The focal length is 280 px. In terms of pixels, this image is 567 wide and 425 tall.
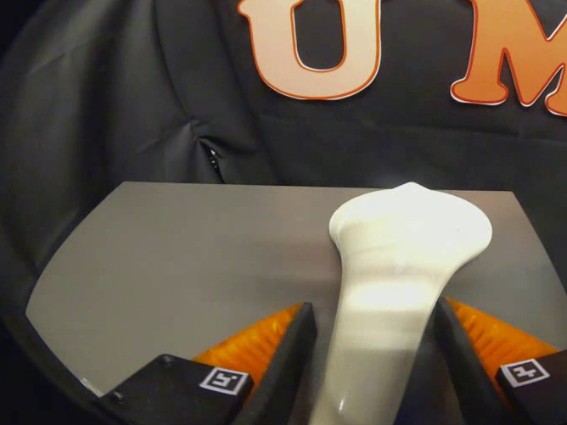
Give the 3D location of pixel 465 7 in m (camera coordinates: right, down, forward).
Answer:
(0.277, -0.423, 0.276)

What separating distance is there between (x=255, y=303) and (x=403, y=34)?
20.97 inches

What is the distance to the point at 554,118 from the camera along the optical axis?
1.039 ft

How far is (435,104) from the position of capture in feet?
1.44

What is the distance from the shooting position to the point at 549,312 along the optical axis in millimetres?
106

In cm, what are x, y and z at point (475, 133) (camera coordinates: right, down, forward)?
(37.4, -18.4, 43.6)

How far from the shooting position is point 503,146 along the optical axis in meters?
0.42

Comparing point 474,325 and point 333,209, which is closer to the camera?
point 474,325

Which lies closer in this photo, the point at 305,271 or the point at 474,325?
the point at 474,325

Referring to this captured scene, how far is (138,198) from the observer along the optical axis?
0.36m

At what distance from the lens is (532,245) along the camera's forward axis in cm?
15.3

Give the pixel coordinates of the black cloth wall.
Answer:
(101, 93)

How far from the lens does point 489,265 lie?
0.15 metres

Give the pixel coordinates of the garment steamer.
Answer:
[388,280]

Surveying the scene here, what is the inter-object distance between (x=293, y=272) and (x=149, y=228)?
0.607 feet

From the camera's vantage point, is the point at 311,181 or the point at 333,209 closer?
the point at 333,209

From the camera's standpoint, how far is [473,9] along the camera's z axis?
272mm

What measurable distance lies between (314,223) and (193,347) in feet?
0.49

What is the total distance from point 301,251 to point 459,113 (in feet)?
1.51
